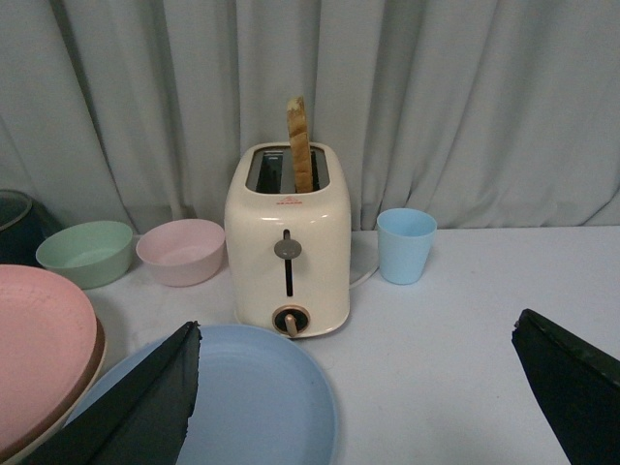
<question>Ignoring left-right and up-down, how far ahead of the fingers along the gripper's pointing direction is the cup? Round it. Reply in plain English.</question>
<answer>Counting only the direction the gripper points, the cup is ahead of the jaw tips by 33 cm.</answer>
